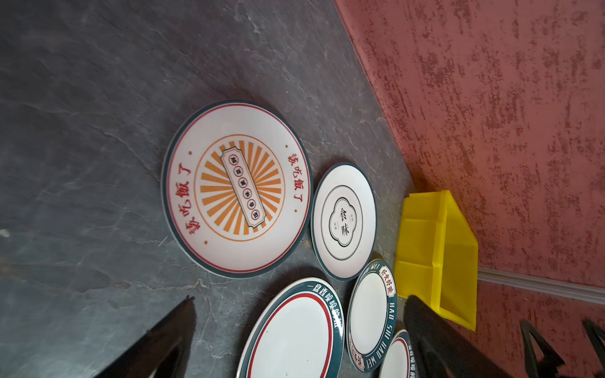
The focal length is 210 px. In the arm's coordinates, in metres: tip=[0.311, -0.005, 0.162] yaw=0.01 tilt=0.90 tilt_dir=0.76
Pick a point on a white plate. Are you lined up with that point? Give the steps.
White plate: at (236, 175)
Spot straight below the gripper: (196, 259)
Offset right in the image: about 0.043 m
Offset up in the image: about 0.078 m
Image right, in the arm's axes = (cos(yaw), sin(yaw)) = (cos(0.01), sin(0.01)) = (1.000, 0.010)
Image up, in the arm's axes = (-sin(yaw), cos(yaw)) = (-0.010, 1.000)
Move = offset right * image right + offset up * image up = 0.043 * (1.000, 0.010) + 0.078 * (-0.010, 1.000) = (0.042, 0.078) m
Target = tip + move = (0.311, -0.005) + (0.042, 0.078) = (0.353, 0.073) m
Length of the move = sqrt(0.042^2 + 0.078^2) = 0.089 m
Lined up (within 0.02 m)? 0.089 >= 0.02, so no
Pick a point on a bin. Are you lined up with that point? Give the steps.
Bin: at (438, 248)
Spot straight below the gripper: (196, 259)
Offset right in the image: about 0.438 m
Offset up in the image: about -0.033 m, ignoring height (the point only appears above the landing spot because of the viewpoint)
Image right, in the arm's axes = (cos(yaw), sin(yaw)) = (cos(0.01), sin(0.01)) = (1.000, 0.010)
Image up, in the arm's axes = (-sin(yaw), cos(yaw)) = (-0.010, 1.000)
Move = offset right * image right + offset up * image up = 0.438 * (1.000, 0.010) + (-0.033) * (-0.010, 1.000) = (0.438, -0.029) m
Target = tip + move = (0.311, -0.005) + (0.438, -0.029) = (0.749, -0.034) m
Length of the move = sqrt(0.438^2 + (-0.029)^2) = 0.439 m
Lined up (within 0.02 m)? 0.439 >= 0.02, so no
